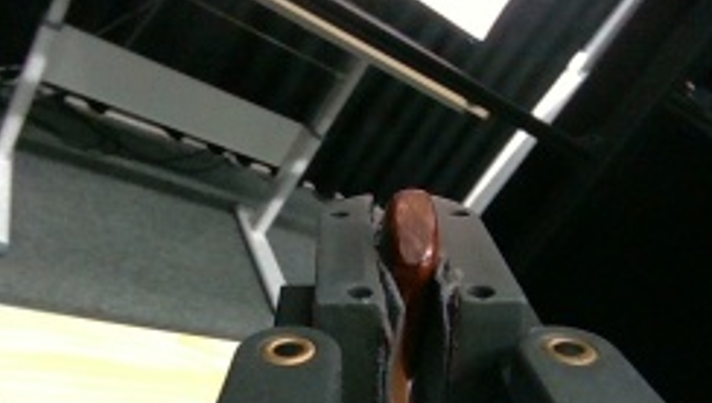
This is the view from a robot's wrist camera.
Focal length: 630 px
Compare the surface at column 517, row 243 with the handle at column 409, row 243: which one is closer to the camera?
The handle at column 409, row 243 is the nearer one.

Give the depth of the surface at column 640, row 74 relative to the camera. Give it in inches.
Maybe 58.8 in.

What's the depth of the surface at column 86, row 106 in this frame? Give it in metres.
It's roughly 1.980 m from the lens.

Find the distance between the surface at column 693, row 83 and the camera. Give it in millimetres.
That's 1457 mm.

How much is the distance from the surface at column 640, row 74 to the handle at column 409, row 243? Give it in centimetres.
Somewhere around 157.3 cm.

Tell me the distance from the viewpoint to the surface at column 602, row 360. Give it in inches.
It's roughly 2.8 in from the lens.

